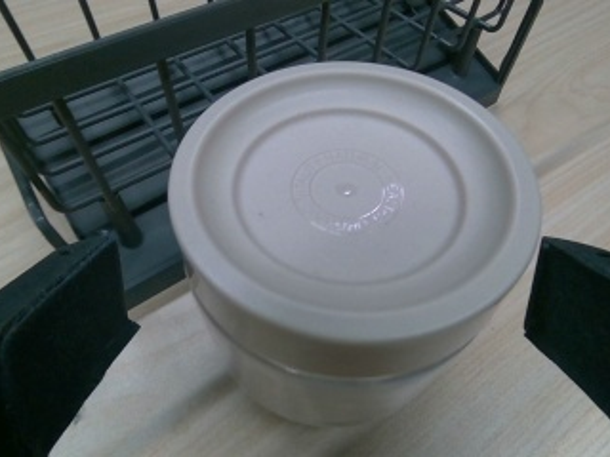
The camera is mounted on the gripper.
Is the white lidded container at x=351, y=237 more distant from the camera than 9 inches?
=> no
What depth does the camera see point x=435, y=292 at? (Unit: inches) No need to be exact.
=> I'd say 3 inches.
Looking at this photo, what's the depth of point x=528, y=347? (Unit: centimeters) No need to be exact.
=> Roughly 16 centimeters.
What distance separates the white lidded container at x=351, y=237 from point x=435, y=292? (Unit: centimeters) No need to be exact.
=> Looks like 2 centimeters.
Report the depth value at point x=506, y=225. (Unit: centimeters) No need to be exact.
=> Somewhere near 9 centimeters.
